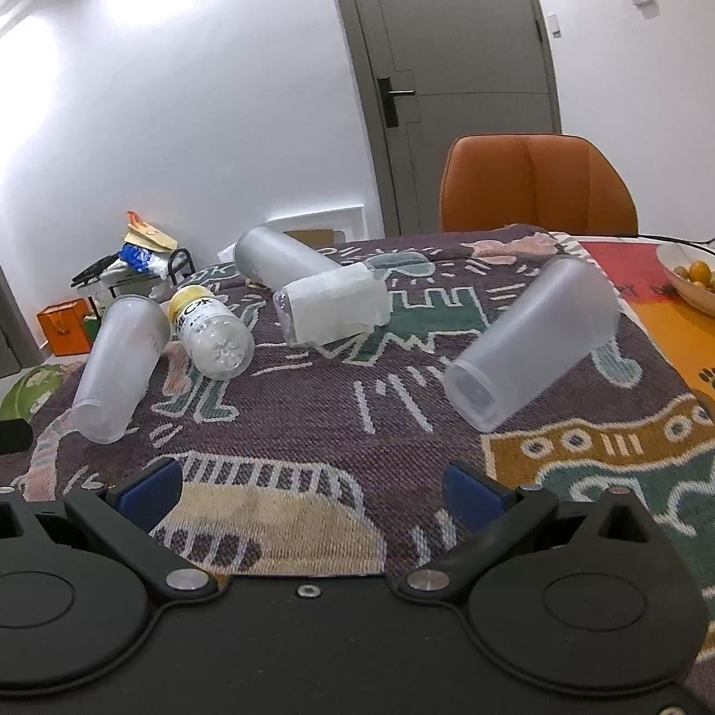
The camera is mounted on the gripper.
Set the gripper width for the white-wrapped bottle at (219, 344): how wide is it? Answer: 59 mm
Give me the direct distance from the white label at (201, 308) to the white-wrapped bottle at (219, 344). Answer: 50 mm
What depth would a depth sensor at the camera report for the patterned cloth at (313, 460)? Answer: 284 mm
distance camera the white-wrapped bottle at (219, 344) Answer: 377 mm
